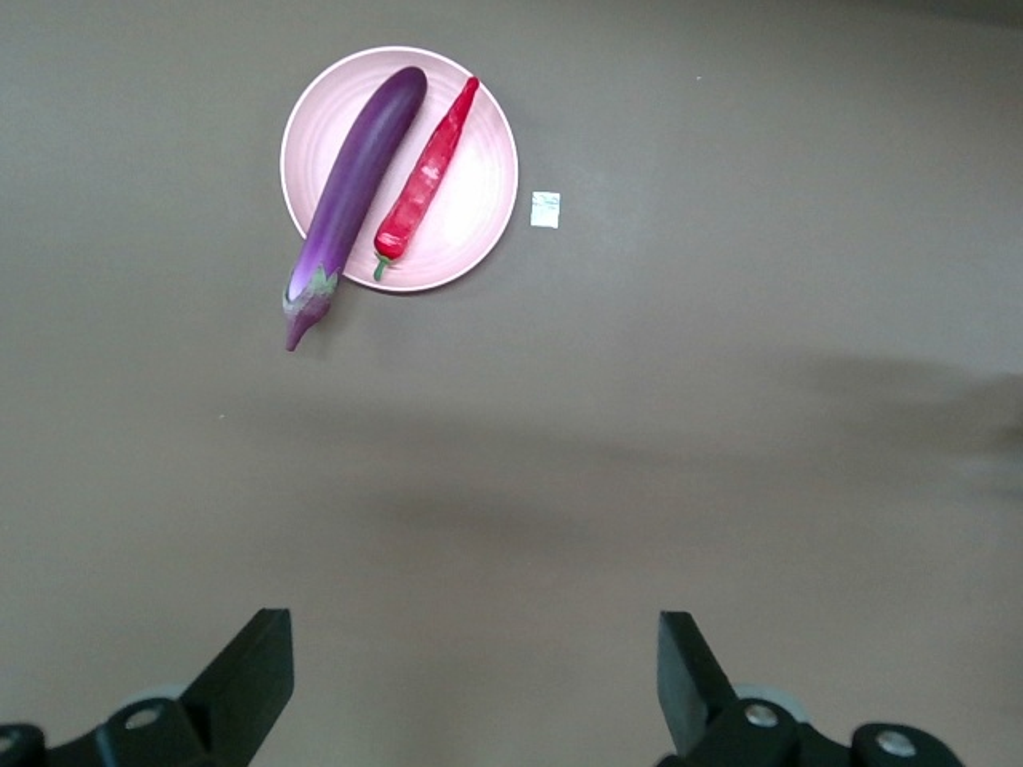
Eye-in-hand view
Q1. If I add a logo on one half, which half makes it overlap the eggplant at (352, 192), right or left? Format: JSON
A1. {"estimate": "left"}

Q2. If the image centre were the origin and the x-axis pointed left, would the eggplant at (352, 192)'s x value be positive or negative? Format: JSON
A2. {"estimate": "positive"}

